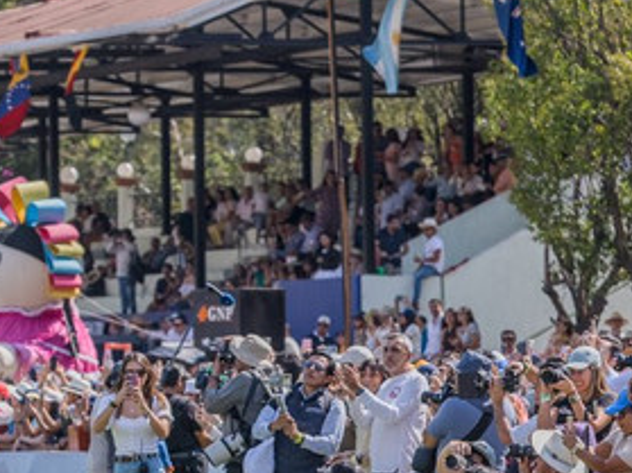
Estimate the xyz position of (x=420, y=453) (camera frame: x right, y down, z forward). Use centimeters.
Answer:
(65, 136, 1713)

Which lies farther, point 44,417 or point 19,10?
point 19,10

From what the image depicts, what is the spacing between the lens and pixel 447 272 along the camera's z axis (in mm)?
36759

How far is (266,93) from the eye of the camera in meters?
47.2

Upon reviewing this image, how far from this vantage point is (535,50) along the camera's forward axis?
3801 cm

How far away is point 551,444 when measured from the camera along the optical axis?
53.4 ft

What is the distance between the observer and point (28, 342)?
34126 millimetres

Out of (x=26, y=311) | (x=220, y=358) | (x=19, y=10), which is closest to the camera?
(x=220, y=358)

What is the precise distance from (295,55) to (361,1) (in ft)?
24.4

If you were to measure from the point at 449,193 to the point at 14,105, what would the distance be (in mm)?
6344

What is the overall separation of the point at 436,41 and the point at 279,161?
24.7 metres

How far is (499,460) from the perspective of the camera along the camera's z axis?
681 inches

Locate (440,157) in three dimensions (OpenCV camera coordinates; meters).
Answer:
(2.04, -1.30, 45.13)

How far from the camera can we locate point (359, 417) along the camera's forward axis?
62.2 ft

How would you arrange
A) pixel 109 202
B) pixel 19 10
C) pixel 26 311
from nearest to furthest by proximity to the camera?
pixel 26 311 → pixel 19 10 → pixel 109 202

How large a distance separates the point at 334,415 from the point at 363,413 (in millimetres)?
246

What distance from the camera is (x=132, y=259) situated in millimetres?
43187

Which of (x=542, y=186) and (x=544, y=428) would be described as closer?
(x=544, y=428)

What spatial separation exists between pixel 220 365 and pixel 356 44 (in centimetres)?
1464

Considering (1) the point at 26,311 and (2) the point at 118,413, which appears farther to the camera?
(1) the point at 26,311

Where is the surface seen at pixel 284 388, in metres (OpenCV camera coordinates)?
(-0.23, 1.08, 19.52)

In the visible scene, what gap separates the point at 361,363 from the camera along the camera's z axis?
19789 mm

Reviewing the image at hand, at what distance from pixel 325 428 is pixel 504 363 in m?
1.47
